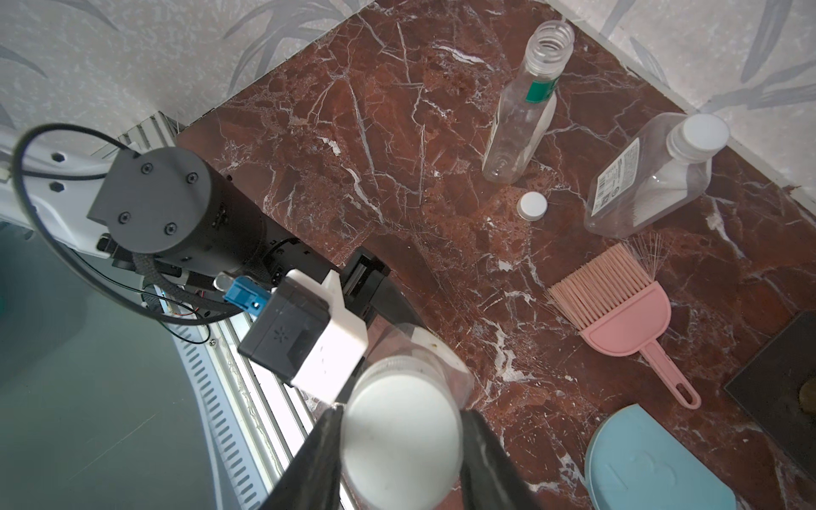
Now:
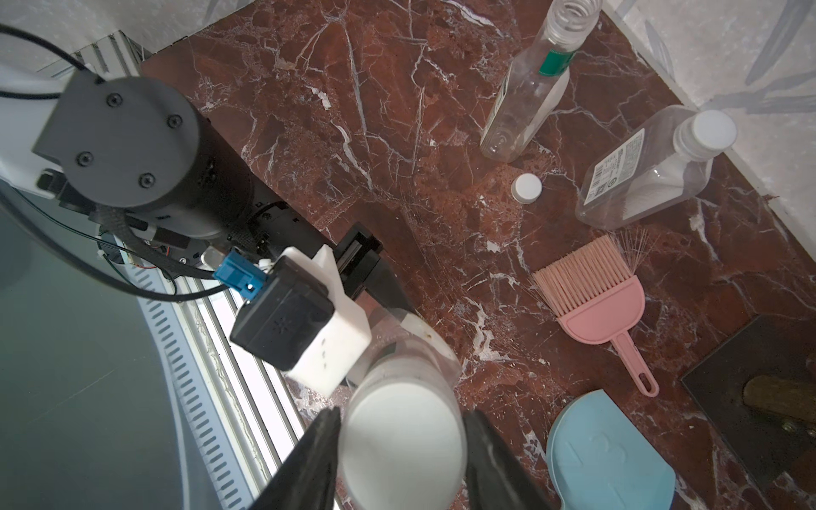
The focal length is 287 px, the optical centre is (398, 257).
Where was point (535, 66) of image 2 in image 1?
[522, 95]
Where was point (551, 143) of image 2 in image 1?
[551, 160]
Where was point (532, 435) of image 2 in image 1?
[567, 458]
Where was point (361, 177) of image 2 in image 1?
[372, 212]
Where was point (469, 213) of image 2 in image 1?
[478, 236]
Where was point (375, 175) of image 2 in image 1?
[385, 209]
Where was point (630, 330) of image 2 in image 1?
[659, 339]
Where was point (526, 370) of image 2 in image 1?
[553, 389]
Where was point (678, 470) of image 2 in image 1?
[737, 491]
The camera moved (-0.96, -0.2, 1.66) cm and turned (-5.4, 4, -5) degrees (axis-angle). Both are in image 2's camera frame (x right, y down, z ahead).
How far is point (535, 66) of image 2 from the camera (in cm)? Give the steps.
Match in image 1: (522, 95)
Lens distortion: small, but non-square pixels can throw off triangulation
Estimated depth ≈ 28.7 cm
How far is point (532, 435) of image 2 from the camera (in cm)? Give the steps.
Match in image 1: (567, 458)
Lens distortion: small, but non-square pixels can throw off triangulation
Estimated depth ≈ 36.9 cm
